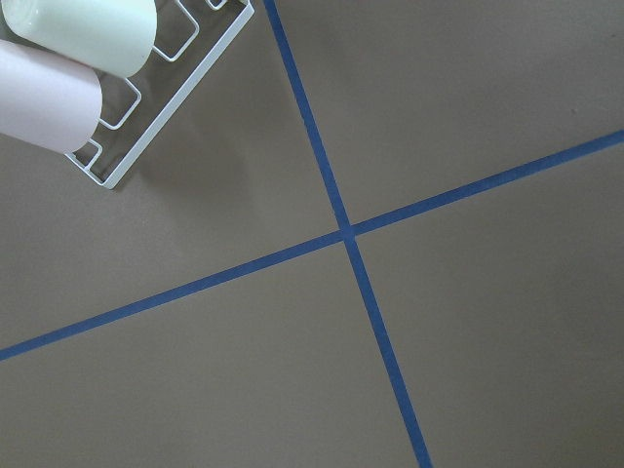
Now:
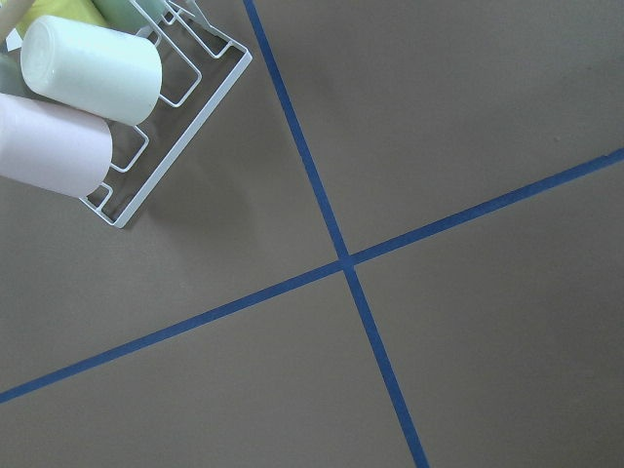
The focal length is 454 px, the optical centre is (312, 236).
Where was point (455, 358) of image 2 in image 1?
[456, 335]
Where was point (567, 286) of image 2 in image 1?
[576, 264]
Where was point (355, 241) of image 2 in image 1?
[357, 210]
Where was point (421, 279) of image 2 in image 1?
[425, 252]
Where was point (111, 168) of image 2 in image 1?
[101, 124]
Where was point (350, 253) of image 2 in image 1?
[352, 223]
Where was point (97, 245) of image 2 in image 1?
[86, 206]
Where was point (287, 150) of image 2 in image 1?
[288, 112]
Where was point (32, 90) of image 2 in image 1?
[15, 32]
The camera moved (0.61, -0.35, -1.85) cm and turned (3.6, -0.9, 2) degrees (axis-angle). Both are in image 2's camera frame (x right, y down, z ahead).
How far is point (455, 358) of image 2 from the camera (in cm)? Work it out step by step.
Same point in image 1: (456, 335)
Lens distortion: small
Corrected for the turn = (456, 335) rotated by (-3.6, 0.9, -2) degrees = (470, 361)
Parallax in x = 470 - 455 = 15 px
Pixels from centre = 470 - 312 = 158 px
Depth = (focal length * move right - pixels from centre * move ahead) / parallax = (454 * 0.61 - 158 * (-1.85)) / 15 = (276.94 - (-292.3)) / 15 = 569.24 / 15 = 37.9 cm
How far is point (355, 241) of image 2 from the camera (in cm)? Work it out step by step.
Same point in image 1: (357, 210)
Lens distortion: small
Corrected for the turn = (357, 210) rotated by (-3.6, 0.9, -2) degrees = (364, 237)
Parallax in x = 364 - 355 = 9 px, too small to triangulate
Estimated depth ≈ 40.8 cm
